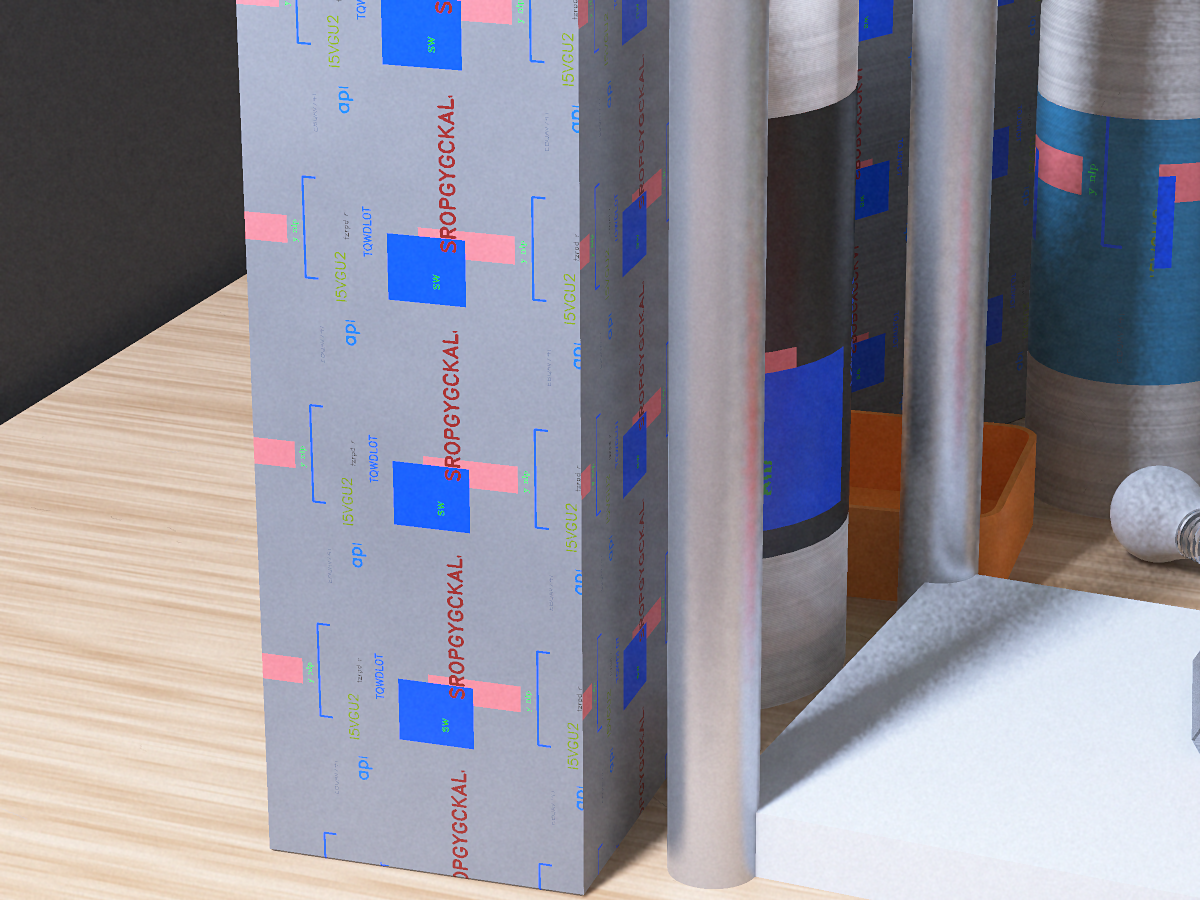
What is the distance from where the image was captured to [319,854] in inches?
32.72

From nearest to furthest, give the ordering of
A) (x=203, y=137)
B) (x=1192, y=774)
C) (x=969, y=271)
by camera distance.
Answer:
(x=1192, y=774)
(x=969, y=271)
(x=203, y=137)

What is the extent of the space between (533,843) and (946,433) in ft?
0.581

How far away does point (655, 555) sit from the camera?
0.839m

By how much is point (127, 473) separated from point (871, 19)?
25.0 cm

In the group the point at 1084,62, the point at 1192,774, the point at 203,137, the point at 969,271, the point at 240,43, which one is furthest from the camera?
the point at 203,137

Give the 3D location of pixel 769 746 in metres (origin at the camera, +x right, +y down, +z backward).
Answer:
(0.039, 0.068, -0.849)

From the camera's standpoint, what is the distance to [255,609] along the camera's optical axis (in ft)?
3.171

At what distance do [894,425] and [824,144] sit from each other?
0.586 ft

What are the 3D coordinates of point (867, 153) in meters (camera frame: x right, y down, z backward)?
(0.074, -0.082, -1.020)

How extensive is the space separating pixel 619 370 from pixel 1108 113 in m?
0.241

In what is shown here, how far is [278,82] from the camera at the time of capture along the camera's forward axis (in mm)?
769

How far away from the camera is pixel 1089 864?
2.601 ft

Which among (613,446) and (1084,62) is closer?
(613,446)

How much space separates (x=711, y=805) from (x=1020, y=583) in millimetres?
160

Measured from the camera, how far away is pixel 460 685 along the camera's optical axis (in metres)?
0.805

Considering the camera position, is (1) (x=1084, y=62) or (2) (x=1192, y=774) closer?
(2) (x=1192, y=774)

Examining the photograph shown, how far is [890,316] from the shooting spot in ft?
3.427

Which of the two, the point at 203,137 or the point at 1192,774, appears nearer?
the point at 1192,774

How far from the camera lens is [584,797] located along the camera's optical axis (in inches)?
31.71

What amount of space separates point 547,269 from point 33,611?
0.842 feet

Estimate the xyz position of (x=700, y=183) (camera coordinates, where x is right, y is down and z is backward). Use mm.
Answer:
(21, -55, -761)

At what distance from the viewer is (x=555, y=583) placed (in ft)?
2.588
